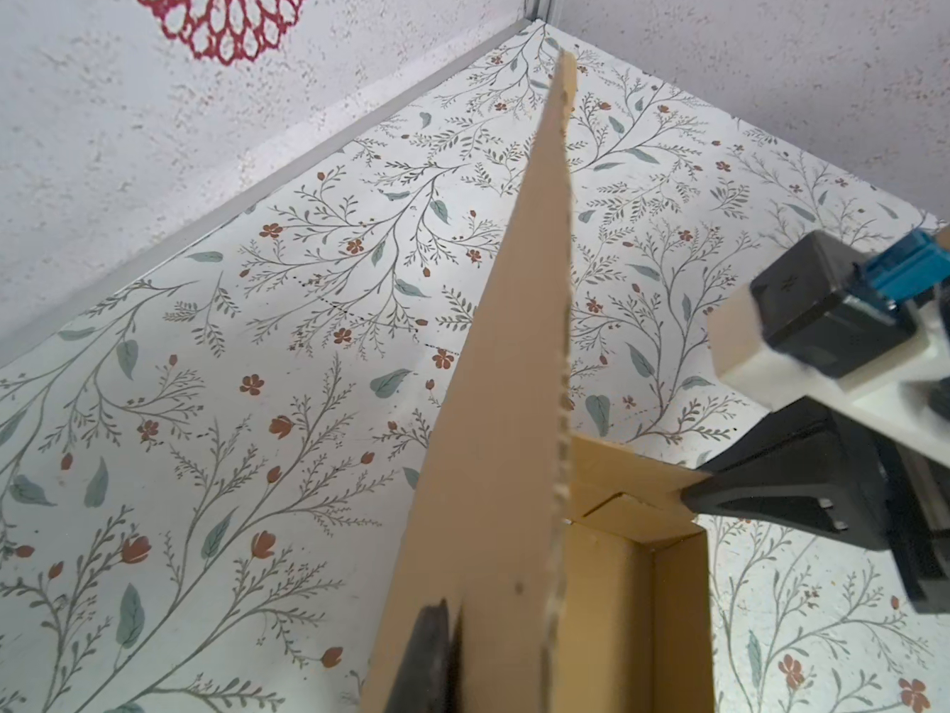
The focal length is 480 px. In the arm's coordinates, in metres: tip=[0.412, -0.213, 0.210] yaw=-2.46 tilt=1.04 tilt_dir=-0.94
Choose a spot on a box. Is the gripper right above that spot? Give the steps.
Box: pixel (599, 601)
Spot straight below the gripper: (436, 662)
Gap right in the picture ~ 0.098 m
Gap up in the picture ~ 0.030 m
Picture right, in the arm's axes = (cos(yaw), sin(yaw)) = (cos(-2.46), sin(-2.46)) = (-0.777, -0.630)
Picture up, in the arm's axes = (-sin(yaw), cos(yaw)) = (0.630, -0.777)
Move = gap right * picture right + gap up * picture up = 0.098 * (-0.777, -0.630) + 0.030 * (0.630, -0.777) = (-0.057, -0.085) m
Target = tip + move = (0.412, -0.213) + (-0.057, -0.085) = (0.355, -0.298) m
Distance to move = sqrt((-0.057)**2 + (-0.085)**2) = 0.102 m
Lined up (within 0.02 m)? 0.102 >= 0.02, so no
